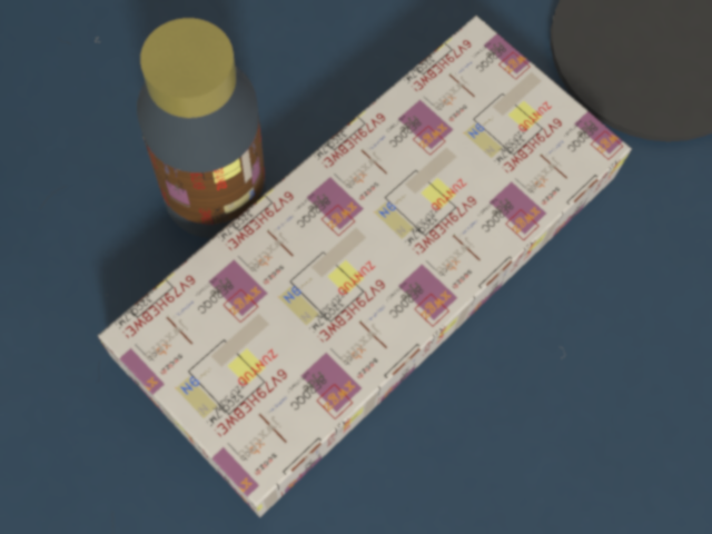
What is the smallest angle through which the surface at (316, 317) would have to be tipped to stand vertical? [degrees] 90
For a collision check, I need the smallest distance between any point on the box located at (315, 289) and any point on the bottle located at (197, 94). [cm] 0.4
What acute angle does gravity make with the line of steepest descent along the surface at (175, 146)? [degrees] 22
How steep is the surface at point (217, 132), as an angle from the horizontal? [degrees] 68
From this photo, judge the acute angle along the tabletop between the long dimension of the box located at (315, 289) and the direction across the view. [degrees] 44
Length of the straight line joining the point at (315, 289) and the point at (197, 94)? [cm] 9.2
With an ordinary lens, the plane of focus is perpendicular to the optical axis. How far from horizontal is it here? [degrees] 21
